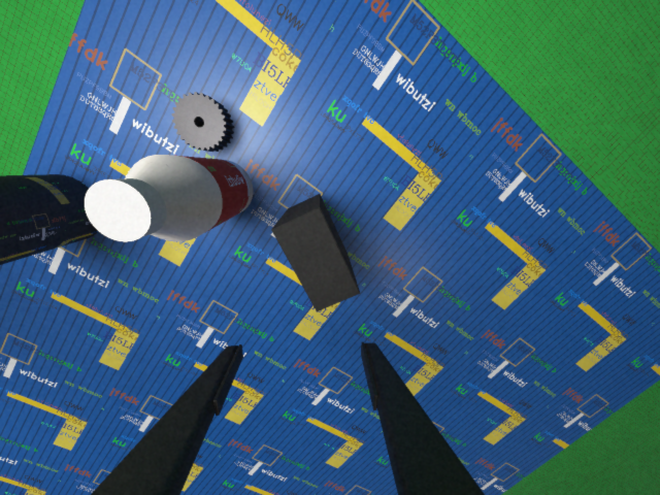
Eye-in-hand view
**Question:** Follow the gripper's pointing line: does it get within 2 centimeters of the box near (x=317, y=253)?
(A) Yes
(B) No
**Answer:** (B) No

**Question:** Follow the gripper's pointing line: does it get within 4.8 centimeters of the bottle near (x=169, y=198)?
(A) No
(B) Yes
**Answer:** (A) No

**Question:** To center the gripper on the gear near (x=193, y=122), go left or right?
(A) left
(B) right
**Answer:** (A) left

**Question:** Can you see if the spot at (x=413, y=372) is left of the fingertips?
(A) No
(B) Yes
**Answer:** (A) No

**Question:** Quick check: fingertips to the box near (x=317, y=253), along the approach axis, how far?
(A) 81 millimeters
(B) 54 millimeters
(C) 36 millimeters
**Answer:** (B) 54 millimeters

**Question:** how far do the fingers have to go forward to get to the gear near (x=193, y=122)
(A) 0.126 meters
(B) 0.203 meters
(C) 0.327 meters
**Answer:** (A) 0.126 meters

